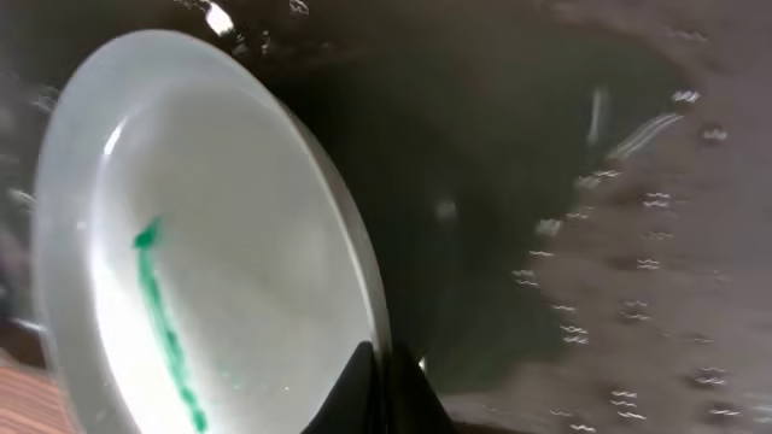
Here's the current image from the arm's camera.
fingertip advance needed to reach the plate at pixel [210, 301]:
1.8 inches.
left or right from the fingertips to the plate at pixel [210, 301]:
Left.
